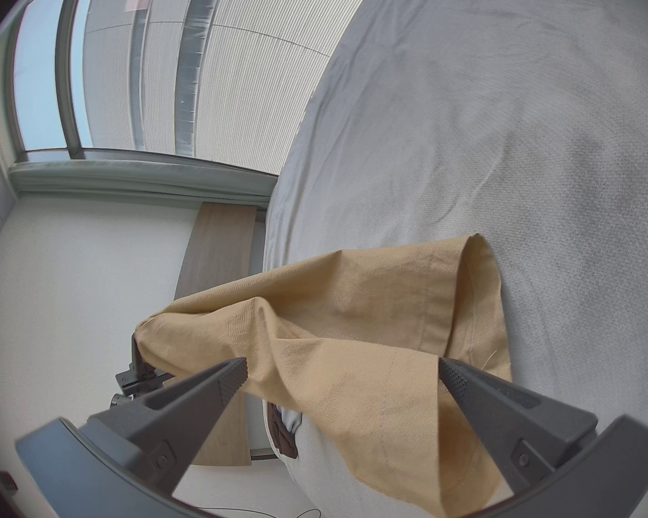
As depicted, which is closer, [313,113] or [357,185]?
[357,185]

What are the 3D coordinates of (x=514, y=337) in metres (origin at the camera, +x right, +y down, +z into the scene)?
(0.110, 0.046, 0.085)

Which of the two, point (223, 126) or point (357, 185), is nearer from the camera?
point (357, 185)

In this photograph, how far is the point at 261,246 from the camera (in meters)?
1.276

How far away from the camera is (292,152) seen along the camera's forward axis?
959 millimetres

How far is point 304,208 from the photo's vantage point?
0.534 metres

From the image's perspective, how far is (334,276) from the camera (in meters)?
0.202

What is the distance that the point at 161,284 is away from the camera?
0.991 metres

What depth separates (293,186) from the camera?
29.08 inches

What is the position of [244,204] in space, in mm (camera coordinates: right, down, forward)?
(-566, -383, 1380)

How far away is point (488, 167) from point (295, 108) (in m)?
1.186

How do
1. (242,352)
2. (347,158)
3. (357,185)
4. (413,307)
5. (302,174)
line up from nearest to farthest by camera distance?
(413,307), (242,352), (357,185), (347,158), (302,174)

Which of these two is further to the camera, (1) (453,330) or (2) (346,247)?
(2) (346,247)

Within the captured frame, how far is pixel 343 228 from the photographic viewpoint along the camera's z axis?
0.311m

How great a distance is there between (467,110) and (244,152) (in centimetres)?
133.9

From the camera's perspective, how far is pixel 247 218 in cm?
134.1

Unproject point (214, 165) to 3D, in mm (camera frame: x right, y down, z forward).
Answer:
(-722, -604, 1186)

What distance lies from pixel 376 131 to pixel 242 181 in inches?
46.27

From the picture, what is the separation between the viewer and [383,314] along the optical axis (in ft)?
0.546

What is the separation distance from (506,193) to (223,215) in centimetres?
147.3

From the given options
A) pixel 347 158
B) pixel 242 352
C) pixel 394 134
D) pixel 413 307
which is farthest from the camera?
pixel 347 158

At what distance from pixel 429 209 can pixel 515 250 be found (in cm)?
8.1

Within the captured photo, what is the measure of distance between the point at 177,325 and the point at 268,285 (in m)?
0.123
